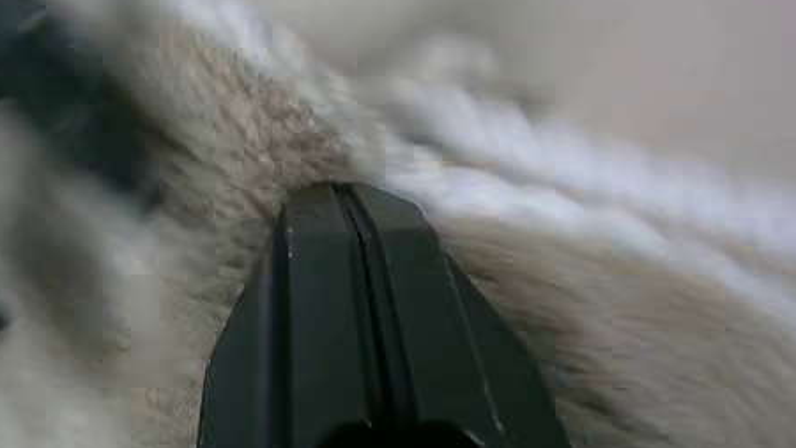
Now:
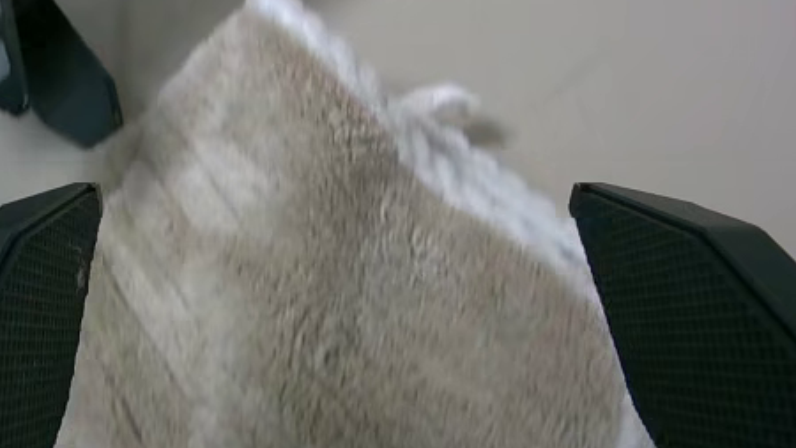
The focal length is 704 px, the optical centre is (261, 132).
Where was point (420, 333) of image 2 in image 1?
hidden
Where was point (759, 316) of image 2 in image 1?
on the gripper
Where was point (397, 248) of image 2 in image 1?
hidden
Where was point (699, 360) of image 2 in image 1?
on the gripper
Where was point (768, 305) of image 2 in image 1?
on the gripper
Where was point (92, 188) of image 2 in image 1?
on the gripper
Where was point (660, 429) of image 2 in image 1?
on the gripper
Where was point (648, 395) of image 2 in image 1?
on the gripper
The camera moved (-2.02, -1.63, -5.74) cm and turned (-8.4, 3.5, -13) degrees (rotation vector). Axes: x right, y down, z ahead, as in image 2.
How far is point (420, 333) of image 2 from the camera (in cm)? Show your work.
In image 1: hidden, so can't triangulate
Estimated depth: about 17.5 cm
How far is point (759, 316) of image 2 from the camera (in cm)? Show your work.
In image 1: it moves with the camera, so can't triangulate
Estimated depth: about 6.4 cm
